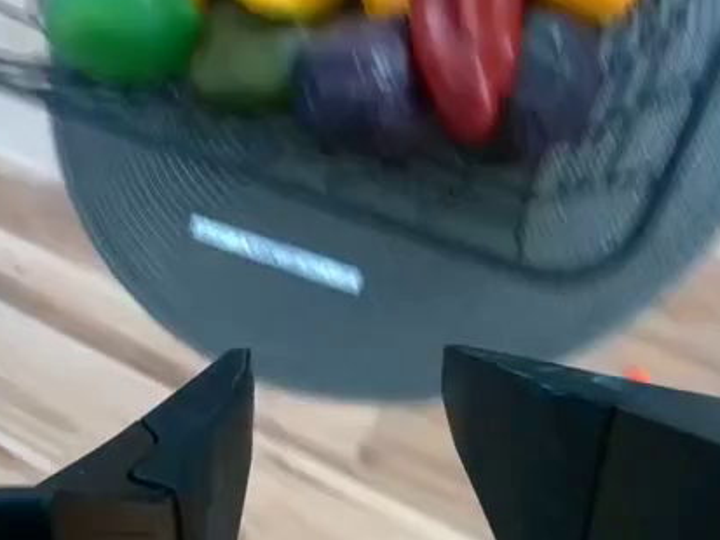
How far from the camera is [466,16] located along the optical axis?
0.202 m

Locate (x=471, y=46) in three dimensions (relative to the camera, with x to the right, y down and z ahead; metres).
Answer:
(0.038, -0.077, 0.200)

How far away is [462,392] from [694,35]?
24.1 centimetres

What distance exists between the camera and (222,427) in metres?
0.075

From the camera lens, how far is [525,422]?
0.079 meters

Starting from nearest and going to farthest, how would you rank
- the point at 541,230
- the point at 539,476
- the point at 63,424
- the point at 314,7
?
1. the point at 539,476
2. the point at 314,7
3. the point at 541,230
4. the point at 63,424

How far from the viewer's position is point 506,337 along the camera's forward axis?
0.281 meters

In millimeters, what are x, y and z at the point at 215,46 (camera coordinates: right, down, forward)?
(-66, -102, 251)

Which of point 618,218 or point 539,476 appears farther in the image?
point 618,218

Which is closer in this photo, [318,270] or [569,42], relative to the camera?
[569,42]

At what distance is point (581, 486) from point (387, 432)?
235mm

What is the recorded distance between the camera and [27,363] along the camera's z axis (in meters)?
0.336

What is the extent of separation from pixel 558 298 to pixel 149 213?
223 millimetres

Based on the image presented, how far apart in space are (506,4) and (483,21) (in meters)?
0.012

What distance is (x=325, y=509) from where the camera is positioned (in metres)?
0.300

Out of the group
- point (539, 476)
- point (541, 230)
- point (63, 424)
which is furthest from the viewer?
point (63, 424)

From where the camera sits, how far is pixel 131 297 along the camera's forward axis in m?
0.320

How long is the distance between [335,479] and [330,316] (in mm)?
87

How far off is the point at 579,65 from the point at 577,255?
0.098 metres

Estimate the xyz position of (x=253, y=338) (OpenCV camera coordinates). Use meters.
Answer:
(-0.059, 0.038, 0.305)

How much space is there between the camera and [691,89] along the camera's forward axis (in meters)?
0.263

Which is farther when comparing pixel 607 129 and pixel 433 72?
pixel 607 129

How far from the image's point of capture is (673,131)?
0.266 metres
